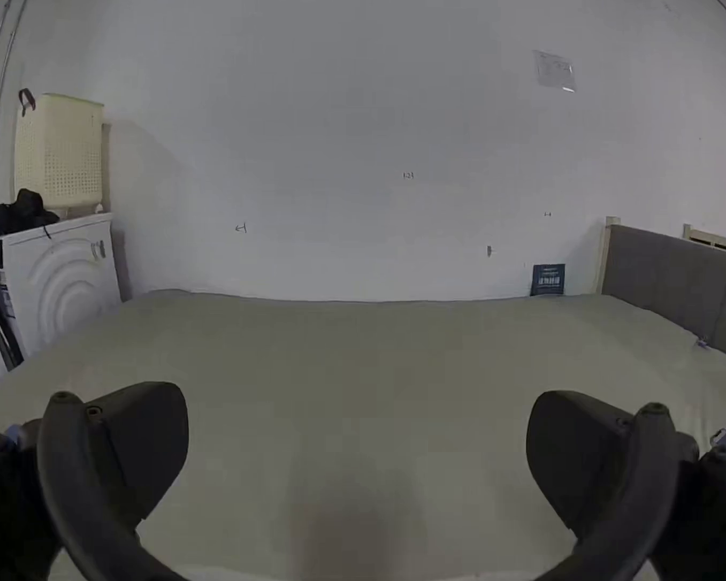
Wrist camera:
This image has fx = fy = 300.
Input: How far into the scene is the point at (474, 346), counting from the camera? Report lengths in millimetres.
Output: Approximately 783 millimetres.
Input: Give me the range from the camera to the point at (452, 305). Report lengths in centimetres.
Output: Approximately 108.1 centimetres.
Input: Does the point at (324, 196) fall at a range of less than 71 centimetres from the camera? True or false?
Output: False.
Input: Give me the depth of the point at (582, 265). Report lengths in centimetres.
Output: Approximately 115.9 centimetres.
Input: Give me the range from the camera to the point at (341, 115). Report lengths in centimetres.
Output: Approximately 97.2 centimetres.
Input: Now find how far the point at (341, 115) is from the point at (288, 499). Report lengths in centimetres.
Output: Approximately 111.1 centimetres.
